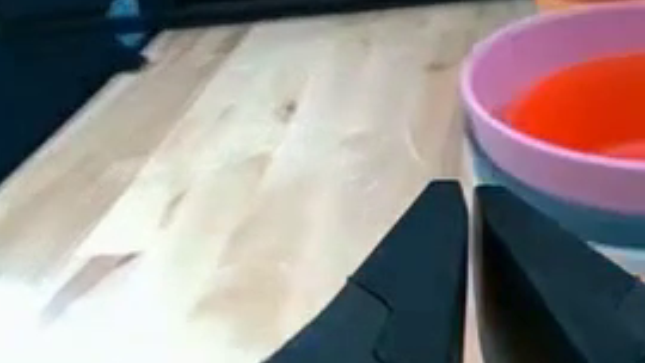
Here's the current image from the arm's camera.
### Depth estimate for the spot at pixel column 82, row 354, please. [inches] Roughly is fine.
15

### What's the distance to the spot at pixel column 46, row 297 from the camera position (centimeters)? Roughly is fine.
42

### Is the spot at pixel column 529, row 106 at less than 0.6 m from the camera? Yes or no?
yes

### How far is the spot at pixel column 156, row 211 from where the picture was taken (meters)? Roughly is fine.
0.48

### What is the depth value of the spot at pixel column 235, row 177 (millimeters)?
501

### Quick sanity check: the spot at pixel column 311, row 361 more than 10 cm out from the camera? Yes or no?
no

